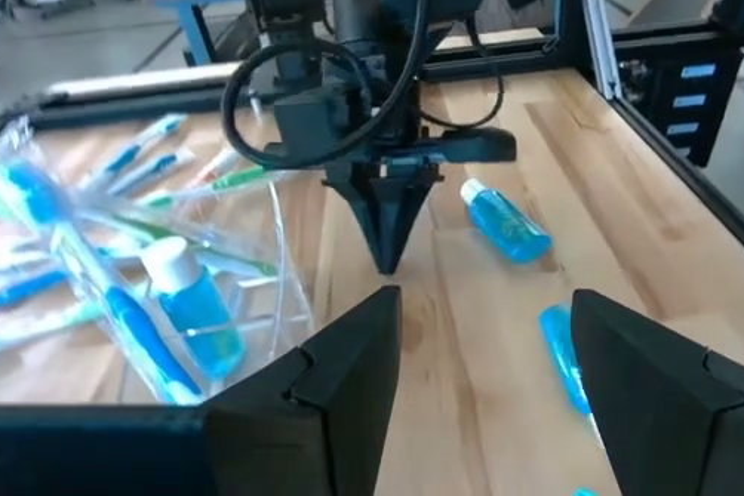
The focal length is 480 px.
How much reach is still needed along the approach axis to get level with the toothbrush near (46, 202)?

About 8.5 centimetres.

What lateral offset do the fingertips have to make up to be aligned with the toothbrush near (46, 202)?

It's 16.9 centimetres left.

